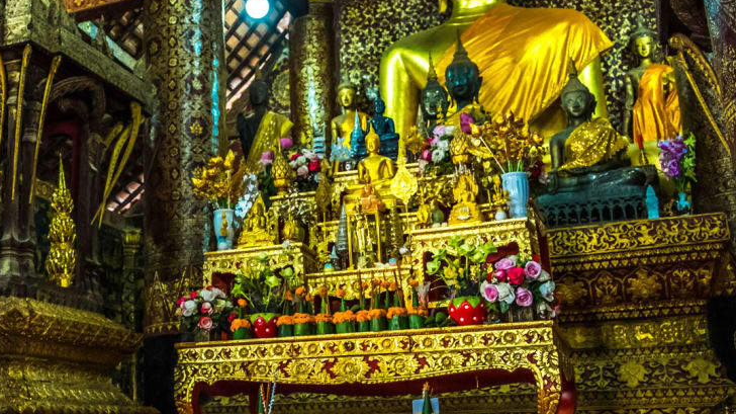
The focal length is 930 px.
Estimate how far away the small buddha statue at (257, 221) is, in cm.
537.5
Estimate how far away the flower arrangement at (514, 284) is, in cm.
408.6
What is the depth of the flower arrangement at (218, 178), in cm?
564.8
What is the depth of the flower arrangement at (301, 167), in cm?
605.9
